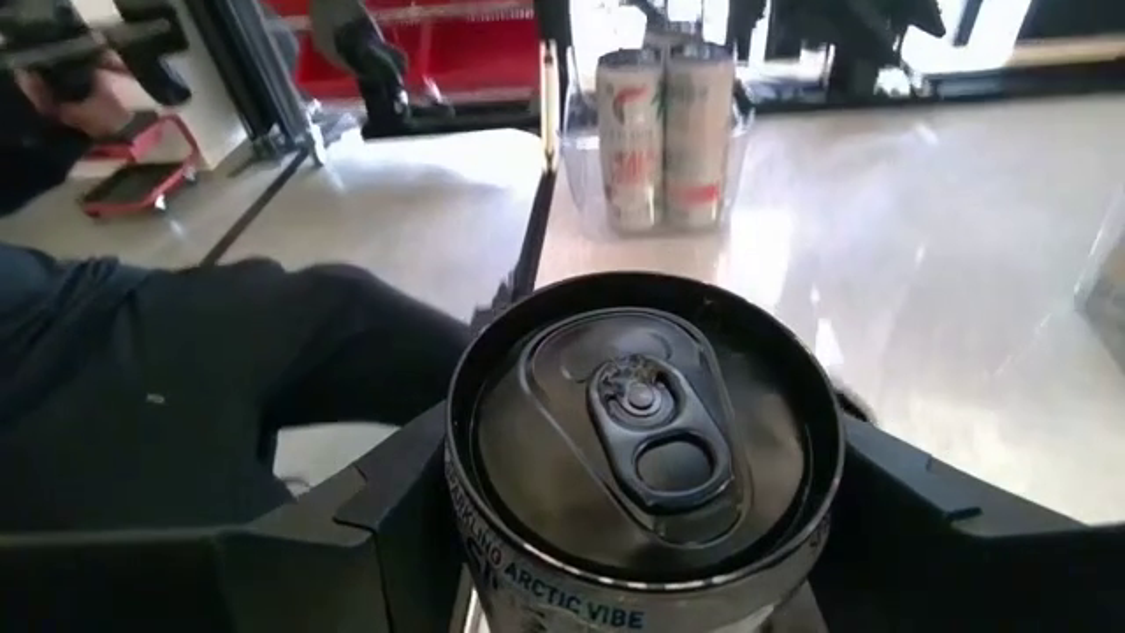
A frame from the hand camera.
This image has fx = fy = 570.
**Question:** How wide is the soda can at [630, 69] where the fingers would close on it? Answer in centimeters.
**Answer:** 5.2 cm.

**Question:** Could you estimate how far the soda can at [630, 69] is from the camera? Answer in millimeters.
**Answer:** 444 mm.

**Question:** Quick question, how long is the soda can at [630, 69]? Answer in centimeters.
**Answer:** 15.6 cm.

